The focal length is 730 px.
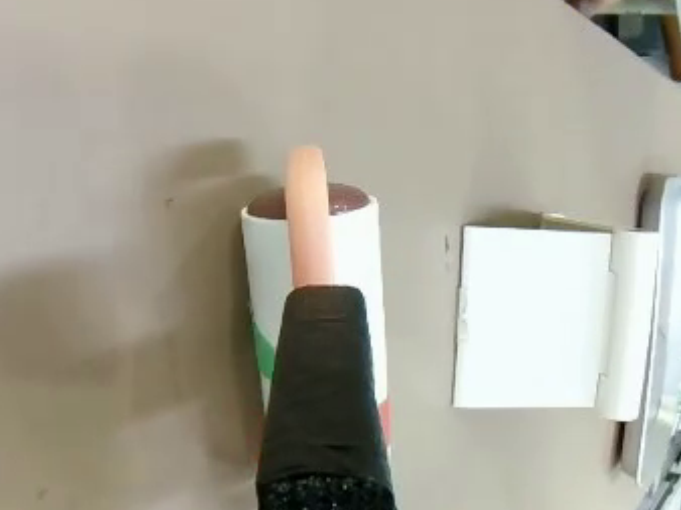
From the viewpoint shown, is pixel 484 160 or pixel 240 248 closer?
pixel 240 248

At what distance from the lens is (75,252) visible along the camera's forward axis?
19.9 centimetres

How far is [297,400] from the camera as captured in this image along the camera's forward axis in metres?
0.116

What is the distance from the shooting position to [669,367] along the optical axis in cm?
98.1

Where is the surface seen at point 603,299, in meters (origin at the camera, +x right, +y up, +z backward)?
(0.148, -0.022, -0.394)

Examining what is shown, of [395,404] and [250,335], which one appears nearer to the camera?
[250,335]

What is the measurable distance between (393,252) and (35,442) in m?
0.192

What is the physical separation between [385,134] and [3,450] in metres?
0.213

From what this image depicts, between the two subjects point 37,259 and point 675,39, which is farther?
point 675,39

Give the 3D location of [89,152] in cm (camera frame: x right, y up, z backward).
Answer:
(-7.1, 3.1, -20.1)

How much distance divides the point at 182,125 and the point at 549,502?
0.495 m

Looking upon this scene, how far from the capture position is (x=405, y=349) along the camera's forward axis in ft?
1.163

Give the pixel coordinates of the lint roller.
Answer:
(315, 287)

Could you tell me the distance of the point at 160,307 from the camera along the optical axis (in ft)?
0.744

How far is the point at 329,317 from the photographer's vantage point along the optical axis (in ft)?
0.497

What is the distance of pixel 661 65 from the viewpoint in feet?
10.550

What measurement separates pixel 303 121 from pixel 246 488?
142 mm

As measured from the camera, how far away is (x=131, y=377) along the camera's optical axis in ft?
0.716
